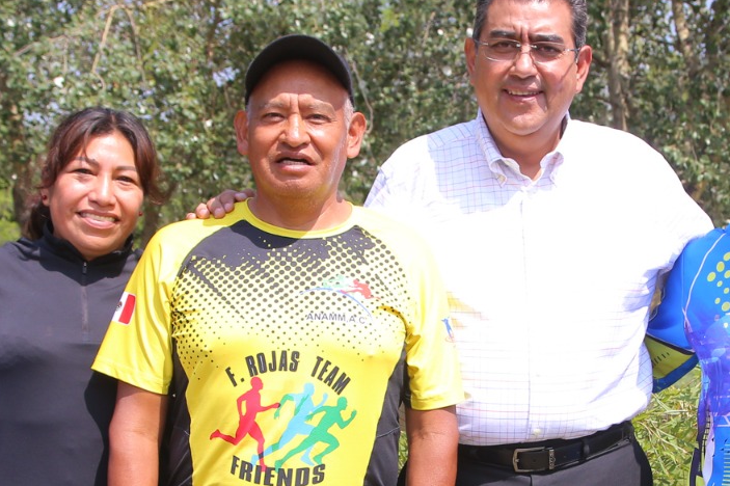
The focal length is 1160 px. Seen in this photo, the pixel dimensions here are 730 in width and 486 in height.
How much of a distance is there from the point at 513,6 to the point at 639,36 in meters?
9.78

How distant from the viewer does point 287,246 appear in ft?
8.98

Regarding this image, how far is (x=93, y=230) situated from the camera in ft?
9.63

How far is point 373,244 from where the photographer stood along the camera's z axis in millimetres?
2781

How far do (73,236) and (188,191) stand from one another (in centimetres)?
877

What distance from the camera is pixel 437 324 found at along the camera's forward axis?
2757 millimetres

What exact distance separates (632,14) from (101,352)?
10.4 m

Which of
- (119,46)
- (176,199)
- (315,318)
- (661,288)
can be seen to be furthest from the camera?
(176,199)

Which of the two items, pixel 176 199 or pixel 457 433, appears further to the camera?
pixel 176 199

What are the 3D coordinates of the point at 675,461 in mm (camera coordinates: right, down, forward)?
(981, 688, 3578)

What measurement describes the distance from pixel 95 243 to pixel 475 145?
1051mm

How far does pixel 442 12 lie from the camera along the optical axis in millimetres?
12116

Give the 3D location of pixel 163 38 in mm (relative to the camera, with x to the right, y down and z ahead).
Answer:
(-1793, -1805, 10713)

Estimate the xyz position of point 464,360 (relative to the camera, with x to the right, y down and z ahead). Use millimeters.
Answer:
(258, 305, 2974)

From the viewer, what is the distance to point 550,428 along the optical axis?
9.54 feet

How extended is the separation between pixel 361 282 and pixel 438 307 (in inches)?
8.4

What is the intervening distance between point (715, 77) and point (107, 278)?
9.68 m

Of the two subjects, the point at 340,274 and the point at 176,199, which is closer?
the point at 340,274

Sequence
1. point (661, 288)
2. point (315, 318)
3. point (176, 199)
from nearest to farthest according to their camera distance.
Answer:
point (315, 318)
point (661, 288)
point (176, 199)

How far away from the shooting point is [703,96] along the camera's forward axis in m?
11.5

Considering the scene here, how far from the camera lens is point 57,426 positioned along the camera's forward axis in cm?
274

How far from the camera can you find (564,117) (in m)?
3.25

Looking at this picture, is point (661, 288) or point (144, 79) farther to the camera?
point (144, 79)
